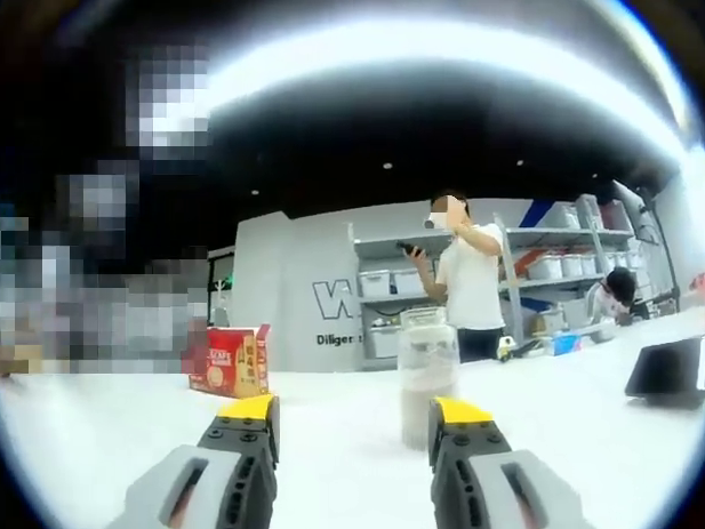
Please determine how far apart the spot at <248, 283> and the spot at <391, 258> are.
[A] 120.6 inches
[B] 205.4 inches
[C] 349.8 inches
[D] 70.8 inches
[D] 70.8 inches
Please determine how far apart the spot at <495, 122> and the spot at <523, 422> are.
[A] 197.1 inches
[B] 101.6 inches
[B] 101.6 inches
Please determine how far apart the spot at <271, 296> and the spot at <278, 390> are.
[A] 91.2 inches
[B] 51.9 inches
[A] 91.2 inches
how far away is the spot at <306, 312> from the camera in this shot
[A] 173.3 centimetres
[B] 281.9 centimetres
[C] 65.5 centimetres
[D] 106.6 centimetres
[B] 281.9 centimetres
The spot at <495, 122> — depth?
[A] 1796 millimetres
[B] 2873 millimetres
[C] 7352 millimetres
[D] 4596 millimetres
[A] 1796 millimetres
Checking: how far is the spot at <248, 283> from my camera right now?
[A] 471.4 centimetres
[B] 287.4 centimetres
[B] 287.4 centimetres
